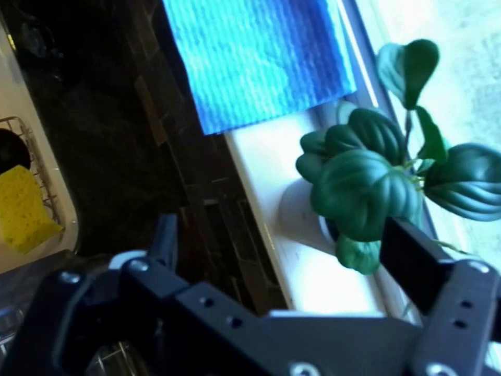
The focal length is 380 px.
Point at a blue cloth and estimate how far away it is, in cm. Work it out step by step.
Location: (263, 51)
Endpoints: (185, 68), (340, 25)
Span in the image = √((340 - 185)² + (68 - 25)²) = 161 px
Physical span ≈ 13.8 cm
Depth = focal length · physical span / span in the image = 380 · 13.8 / 161 = 32.6 cm
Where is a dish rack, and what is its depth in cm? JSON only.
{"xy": [12, 123], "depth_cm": 59.2}
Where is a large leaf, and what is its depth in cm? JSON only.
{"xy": [369, 132], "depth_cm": 24.9}
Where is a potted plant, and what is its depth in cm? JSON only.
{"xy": [372, 181], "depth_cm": 21.6}
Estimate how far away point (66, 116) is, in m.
0.541
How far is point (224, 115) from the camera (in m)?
0.314
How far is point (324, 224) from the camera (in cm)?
28.4
